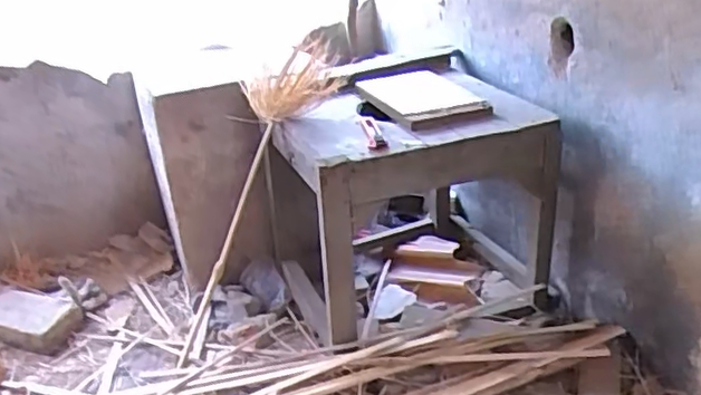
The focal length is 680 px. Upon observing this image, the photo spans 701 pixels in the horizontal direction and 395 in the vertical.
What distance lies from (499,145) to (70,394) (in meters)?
0.932

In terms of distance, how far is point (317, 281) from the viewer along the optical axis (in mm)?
1544

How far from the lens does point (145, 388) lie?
1.296 meters

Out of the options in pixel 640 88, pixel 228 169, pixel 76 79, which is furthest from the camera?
pixel 76 79

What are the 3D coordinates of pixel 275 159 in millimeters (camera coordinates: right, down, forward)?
(-169, -86, 1527)

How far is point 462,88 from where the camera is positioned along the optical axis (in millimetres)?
1439

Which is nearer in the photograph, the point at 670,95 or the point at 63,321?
the point at 670,95

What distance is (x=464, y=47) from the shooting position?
5.429ft

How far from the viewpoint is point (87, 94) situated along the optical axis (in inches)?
75.00

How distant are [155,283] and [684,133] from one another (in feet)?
4.180

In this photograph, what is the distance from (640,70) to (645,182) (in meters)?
0.181

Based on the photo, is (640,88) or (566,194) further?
(566,194)

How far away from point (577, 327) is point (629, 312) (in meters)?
0.093

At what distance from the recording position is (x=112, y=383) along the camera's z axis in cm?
134.2

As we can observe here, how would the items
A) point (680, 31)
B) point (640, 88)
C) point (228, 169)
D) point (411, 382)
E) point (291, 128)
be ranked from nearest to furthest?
point (680, 31), point (640, 88), point (411, 382), point (291, 128), point (228, 169)

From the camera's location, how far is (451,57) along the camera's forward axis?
1.644 meters

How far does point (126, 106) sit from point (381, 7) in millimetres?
820

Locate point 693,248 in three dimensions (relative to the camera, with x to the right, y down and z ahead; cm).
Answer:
(52.7, 7.8, 104.7)

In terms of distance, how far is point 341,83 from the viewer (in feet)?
4.696

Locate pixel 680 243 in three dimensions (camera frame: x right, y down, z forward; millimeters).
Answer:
(518, 73, 1071)

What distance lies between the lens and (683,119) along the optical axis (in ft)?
3.283

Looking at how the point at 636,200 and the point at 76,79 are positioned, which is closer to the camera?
the point at 636,200

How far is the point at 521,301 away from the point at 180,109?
838mm
